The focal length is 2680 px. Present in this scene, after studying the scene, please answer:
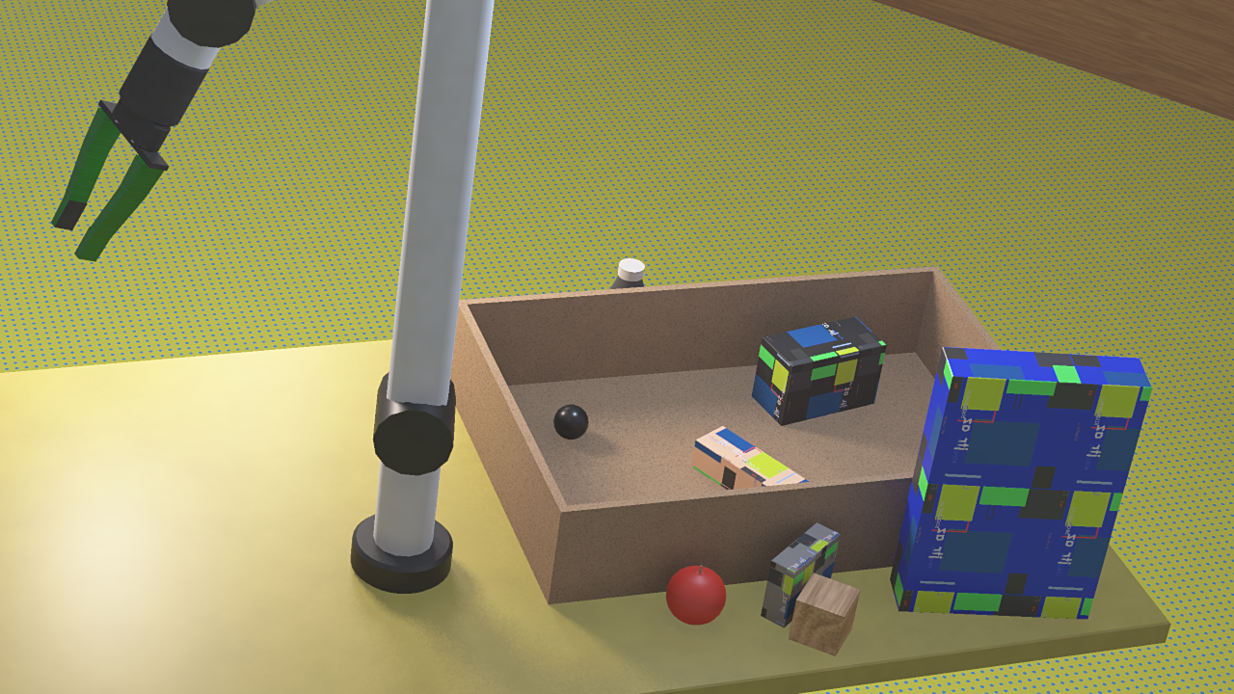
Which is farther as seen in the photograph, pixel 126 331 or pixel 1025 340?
pixel 1025 340

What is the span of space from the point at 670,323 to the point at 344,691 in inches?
27.62

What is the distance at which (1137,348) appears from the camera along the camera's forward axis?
5.130 metres

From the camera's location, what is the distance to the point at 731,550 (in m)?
2.817

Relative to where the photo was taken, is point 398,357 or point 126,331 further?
point 126,331

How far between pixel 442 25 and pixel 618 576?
2.158 ft

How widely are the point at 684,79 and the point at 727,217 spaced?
58.4cm

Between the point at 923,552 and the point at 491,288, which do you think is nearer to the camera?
the point at 923,552

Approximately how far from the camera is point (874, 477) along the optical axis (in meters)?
2.832

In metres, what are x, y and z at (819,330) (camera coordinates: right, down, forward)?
(0.237, -0.020, 3.127)

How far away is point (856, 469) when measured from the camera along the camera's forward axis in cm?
304.6

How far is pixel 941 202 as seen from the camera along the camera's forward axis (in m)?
5.516

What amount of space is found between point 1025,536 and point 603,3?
11.415 ft

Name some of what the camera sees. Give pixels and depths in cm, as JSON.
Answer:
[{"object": "cube", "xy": [824, 614], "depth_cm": 274.5}]

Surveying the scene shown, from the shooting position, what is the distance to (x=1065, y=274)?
5333 millimetres

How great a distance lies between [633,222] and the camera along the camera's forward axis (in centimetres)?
529.6

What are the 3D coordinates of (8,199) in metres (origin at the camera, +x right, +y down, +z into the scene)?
(-1.153, -0.280, 5.079)

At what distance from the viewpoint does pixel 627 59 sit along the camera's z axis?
5885mm
